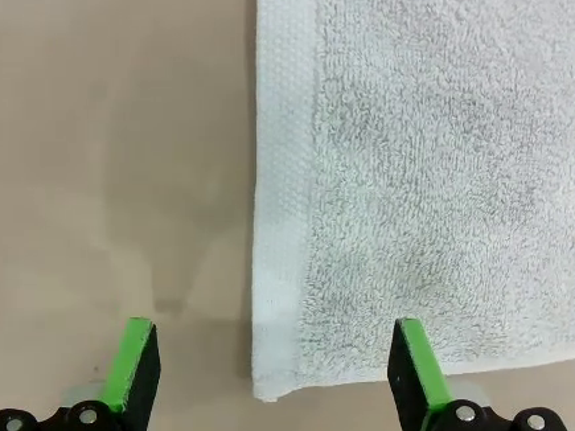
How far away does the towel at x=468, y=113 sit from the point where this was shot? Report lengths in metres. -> 0.148m
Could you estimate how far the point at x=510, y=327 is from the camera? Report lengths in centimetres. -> 18.2cm
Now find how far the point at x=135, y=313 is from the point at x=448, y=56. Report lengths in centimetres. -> 13.5cm
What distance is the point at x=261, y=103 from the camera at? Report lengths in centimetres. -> 13.9cm
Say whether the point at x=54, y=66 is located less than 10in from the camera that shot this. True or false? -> True
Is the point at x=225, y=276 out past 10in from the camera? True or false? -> False
